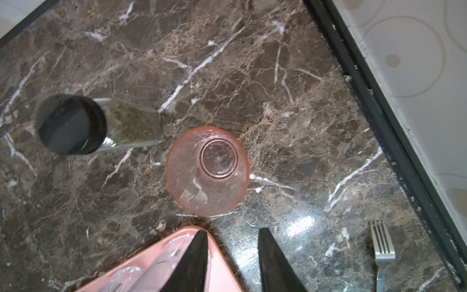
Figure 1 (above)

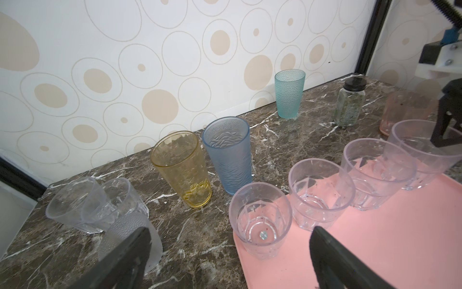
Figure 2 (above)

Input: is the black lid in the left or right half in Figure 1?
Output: left
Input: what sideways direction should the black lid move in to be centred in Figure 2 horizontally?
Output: left
